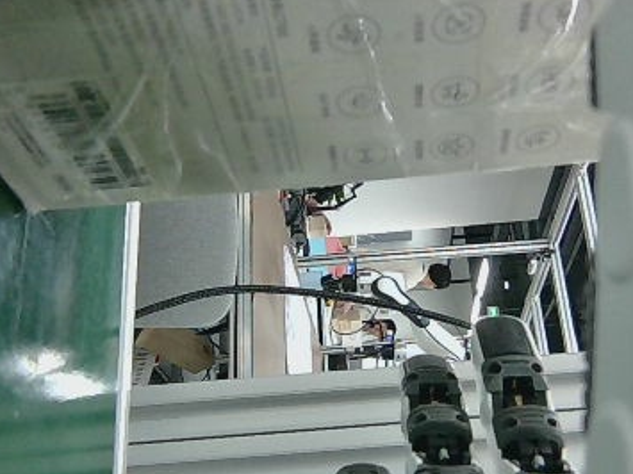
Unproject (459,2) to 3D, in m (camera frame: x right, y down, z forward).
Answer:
(0.029, -0.047, 0.169)

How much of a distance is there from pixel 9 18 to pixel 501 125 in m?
0.115

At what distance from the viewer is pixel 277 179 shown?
223 millimetres

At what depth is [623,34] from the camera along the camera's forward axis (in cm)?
8.0

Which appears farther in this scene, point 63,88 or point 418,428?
point 418,428

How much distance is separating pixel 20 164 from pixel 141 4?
0.060 m

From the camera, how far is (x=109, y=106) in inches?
7.47

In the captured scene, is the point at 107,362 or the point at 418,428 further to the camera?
the point at 107,362

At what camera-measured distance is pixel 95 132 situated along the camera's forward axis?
197 millimetres

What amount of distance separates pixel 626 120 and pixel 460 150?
0.456 feet

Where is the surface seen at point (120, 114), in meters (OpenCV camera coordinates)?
(-0.045, -0.028, 0.193)

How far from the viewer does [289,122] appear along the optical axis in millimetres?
201

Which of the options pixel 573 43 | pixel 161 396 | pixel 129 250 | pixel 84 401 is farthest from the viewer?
pixel 161 396

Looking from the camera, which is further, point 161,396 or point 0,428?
point 161,396

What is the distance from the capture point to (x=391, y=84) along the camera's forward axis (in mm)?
191

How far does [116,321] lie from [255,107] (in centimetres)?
12.7

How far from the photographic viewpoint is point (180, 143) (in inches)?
8.06

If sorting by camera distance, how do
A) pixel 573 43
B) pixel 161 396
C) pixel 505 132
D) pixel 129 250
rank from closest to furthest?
pixel 573 43 → pixel 505 132 → pixel 129 250 → pixel 161 396

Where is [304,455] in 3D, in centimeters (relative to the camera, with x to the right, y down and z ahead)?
(-0.6, 11.1, 41.7)

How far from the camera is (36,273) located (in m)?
0.224

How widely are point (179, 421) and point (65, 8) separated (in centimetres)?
30.1

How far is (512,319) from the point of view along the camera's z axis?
23.5 centimetres

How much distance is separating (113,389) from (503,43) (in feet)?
0.582
